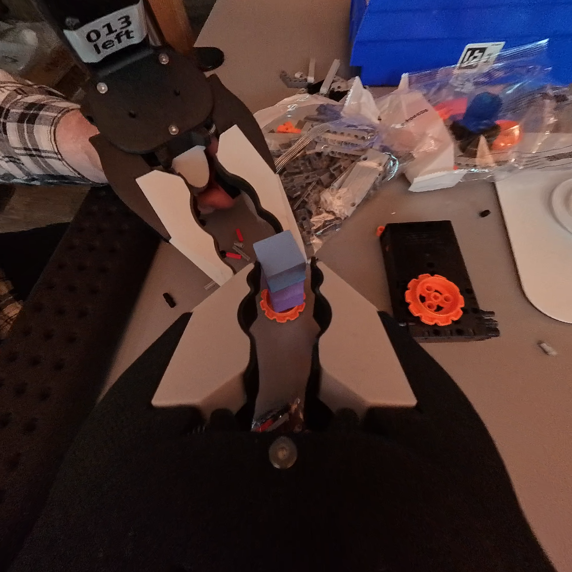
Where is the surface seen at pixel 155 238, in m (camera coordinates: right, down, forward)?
(-0.139, -0.050, 0.255)

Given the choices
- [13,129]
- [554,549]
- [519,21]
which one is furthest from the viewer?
[519,21]

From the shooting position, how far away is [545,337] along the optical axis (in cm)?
19.6

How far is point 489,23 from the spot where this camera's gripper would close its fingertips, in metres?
0.365

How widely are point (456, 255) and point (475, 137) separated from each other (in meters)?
0.130

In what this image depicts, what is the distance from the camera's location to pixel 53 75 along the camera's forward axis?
5.252 feet

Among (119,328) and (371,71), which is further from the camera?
(371,71)

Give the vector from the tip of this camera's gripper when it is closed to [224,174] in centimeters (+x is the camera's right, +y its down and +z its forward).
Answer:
(-4.2, -6.0, 0.9)

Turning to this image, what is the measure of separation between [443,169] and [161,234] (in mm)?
260

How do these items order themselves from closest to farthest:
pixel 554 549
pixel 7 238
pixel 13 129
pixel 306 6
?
pixel 554 549
pixel 13 129
pixel 7 238
pixel 306 6

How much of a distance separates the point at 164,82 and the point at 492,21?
0.357m

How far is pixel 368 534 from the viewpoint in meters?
0.040

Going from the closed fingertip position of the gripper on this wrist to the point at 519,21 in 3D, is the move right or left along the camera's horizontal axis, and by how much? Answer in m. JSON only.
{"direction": "right", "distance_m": 0.249}

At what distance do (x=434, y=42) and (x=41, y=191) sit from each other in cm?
189.7

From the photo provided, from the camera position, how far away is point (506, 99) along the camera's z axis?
259 millimetres

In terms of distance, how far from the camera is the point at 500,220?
0.795 ft

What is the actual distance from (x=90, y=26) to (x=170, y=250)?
17.0 centimetres

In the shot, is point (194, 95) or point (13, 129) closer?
point (194, 95)

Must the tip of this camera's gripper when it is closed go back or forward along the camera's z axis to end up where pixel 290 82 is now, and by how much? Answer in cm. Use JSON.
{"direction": "forward", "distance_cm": 18.9}

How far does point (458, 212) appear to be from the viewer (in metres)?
0.249

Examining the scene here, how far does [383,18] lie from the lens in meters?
0.266

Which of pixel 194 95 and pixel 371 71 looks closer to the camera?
pixel 194 95

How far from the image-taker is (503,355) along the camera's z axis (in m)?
0.193

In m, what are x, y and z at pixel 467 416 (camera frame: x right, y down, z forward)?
(0.045, 0.033, 0.060)

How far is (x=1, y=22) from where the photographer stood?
1673mm

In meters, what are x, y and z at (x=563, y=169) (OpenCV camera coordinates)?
(0.295, -0.123, 0.255)

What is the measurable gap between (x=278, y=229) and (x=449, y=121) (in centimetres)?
26.7
